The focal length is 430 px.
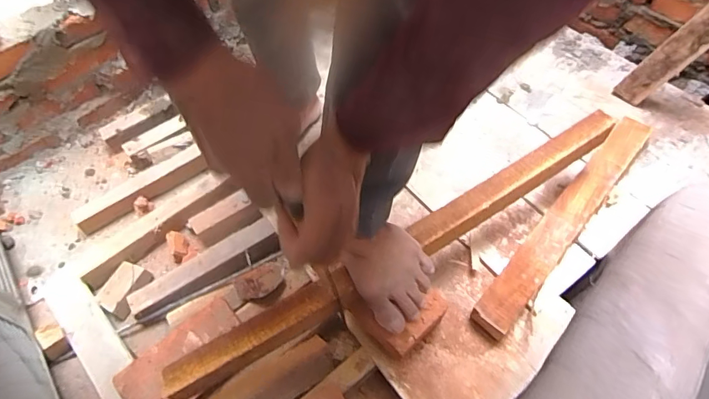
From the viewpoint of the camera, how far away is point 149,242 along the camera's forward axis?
79.5 centimetres

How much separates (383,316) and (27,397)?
0.49 meters

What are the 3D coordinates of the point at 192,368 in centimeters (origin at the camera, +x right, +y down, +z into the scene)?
(-19.5, 20.2, 51.4)

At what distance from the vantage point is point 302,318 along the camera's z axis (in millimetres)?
549

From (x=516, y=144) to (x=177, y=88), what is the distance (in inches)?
28.98

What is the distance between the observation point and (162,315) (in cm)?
72.5

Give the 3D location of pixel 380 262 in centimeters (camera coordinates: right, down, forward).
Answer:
(3.2, 8.0, 55.8)

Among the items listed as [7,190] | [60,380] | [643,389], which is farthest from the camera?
[7,190]

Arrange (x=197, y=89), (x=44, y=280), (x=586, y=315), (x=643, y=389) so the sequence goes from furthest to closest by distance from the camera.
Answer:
(x=44, y=280)
(x=197, y=89)
(x=586, y=315)
(x=643, y=389)

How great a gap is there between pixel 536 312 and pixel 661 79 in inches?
20.36

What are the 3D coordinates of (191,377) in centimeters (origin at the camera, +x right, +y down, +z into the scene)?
(-19.5, 21.3, 51.2)

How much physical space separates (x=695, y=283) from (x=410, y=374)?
1.560 feet

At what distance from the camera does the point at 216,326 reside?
0.65m

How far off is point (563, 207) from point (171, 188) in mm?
743

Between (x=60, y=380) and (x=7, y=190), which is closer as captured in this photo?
(x=60, y=380)

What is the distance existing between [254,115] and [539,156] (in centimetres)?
52.3

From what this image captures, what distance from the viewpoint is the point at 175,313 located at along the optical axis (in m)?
0.72

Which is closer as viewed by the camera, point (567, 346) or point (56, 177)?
point (567, 346)

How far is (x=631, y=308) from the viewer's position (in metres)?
0.22

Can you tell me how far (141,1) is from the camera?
217 millimetres

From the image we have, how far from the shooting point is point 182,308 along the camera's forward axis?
72.8cm

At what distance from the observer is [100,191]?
0.89 metres

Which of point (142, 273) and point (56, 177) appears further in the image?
point (56, 177)
